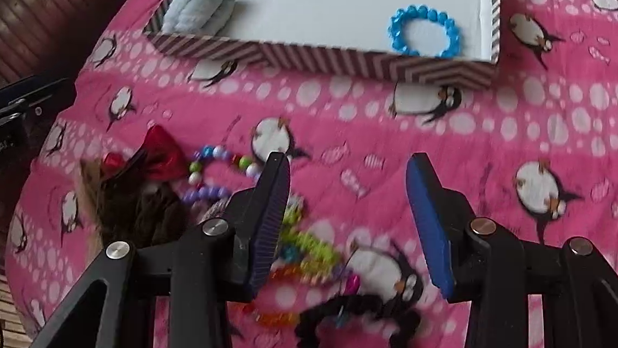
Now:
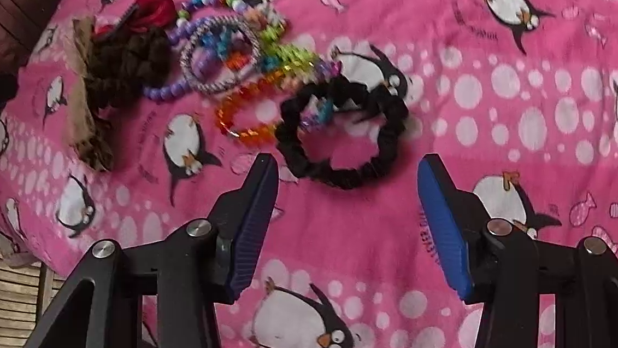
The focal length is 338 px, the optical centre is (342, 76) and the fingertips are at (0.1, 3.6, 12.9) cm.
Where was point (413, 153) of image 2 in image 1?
out of view
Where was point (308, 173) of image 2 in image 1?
out of view
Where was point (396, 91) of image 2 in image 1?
[411, 293]
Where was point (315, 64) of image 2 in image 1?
[333, 266]
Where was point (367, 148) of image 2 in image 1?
[380, 345]
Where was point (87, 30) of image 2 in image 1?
[97, 175]
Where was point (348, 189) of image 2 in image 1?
out of view
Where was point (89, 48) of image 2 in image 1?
[101, 197]
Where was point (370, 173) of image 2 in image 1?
out of view
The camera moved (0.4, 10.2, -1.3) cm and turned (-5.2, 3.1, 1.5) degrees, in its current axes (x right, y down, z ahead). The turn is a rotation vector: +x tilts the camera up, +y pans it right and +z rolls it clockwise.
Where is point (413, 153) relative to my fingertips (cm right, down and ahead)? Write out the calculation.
Match in image 1: out of view, so can't triangulate
Depth by eye ≈ 17.1 cm
Right of the camera ≈ 3.7 cm
Down from the camera ≈ 4.0 cm
Offset = (right, down, depth) − fingertips = (3.7, 4.0, 17.1) − (0.1, 3.6, 12.9) = (3.6, 0.4, 4.2) cm
If I closed now, would that point be between the fingertips? no
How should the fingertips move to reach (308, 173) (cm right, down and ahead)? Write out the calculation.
Match in image 1: out of view, so can't triangulate
Depth by eye ≈ 15.6 cm
Right of the camera = (x − centre x) × depth / focal length = (308 − 342) × 15.6 / 338 = -1.6 cm
Down from the camera = (y − centre y) × depth / focal length = (173 − 76) × 15.6 / 338 = 4.5 cm
Offset = (right, down, depth) − fingertips = (-1.6, 4.5, 15.6) − (0.1, 3.6, 12.9) = (-1.7, 0.9, 2.7) cm
If I closed now, would that point be between the fingertips? no
